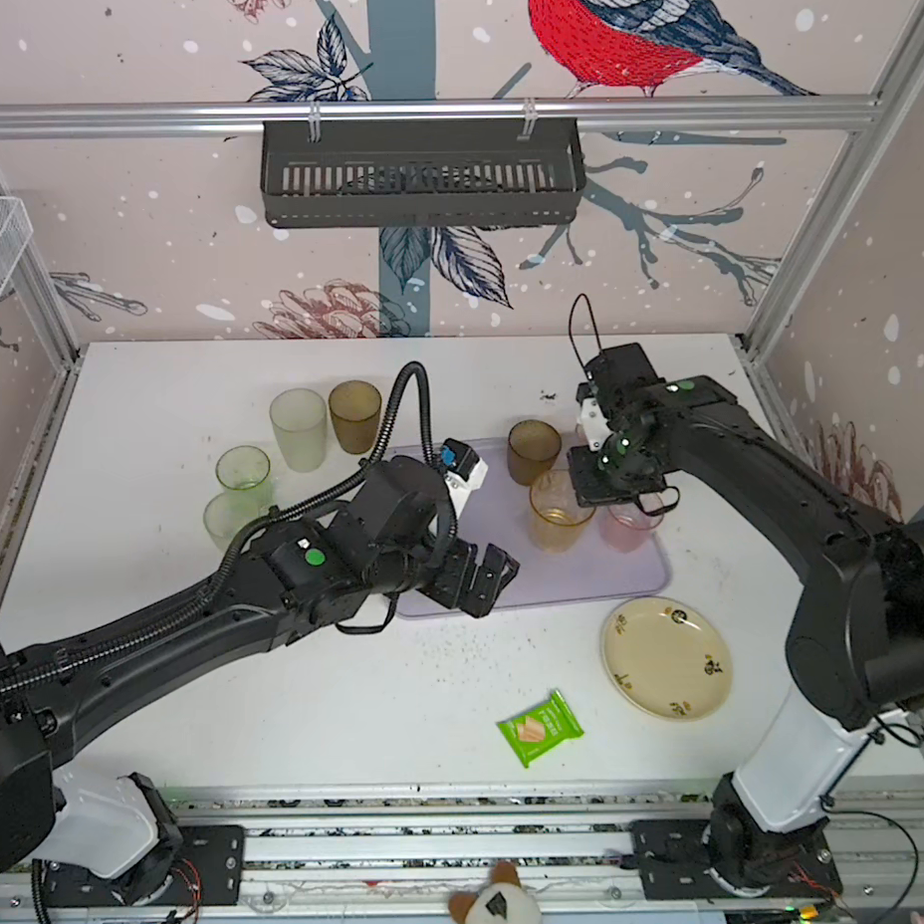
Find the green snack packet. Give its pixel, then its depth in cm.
(549, 725), 82.2 cm
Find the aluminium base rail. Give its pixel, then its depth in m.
(216, 833), 0.760 m
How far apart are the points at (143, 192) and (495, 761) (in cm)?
88.9
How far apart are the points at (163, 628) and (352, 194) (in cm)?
75.6
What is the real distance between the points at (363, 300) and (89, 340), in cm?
47.9
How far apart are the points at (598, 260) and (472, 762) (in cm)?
75.9
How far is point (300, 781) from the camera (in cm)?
80.2
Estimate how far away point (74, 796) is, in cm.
52.0
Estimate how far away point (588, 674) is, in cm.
87.9
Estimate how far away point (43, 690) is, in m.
0.429
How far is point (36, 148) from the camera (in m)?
0.997
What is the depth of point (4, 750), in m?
0.394
